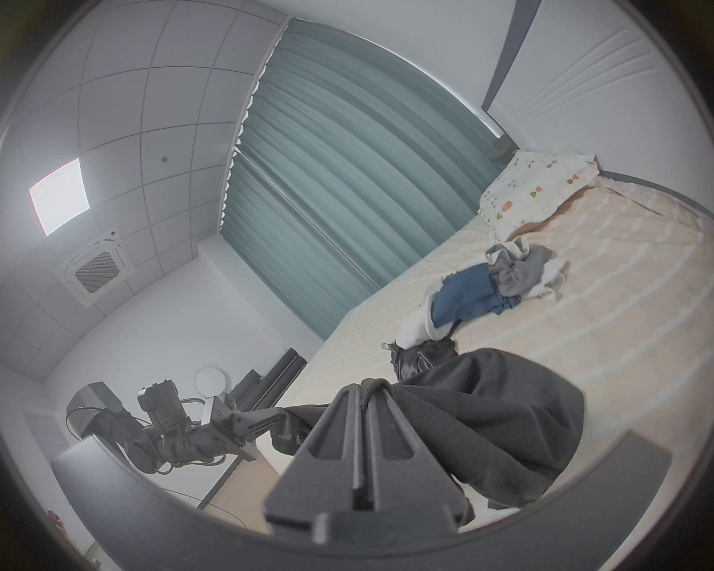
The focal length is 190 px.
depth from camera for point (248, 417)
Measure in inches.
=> 8 inches
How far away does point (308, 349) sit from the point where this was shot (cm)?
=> 301 centimetres
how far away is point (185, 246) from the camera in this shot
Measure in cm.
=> 246 centimetres
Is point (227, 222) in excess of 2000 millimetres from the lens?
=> yes
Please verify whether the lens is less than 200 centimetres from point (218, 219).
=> no
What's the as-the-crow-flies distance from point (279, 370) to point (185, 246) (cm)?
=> 252 centimetres
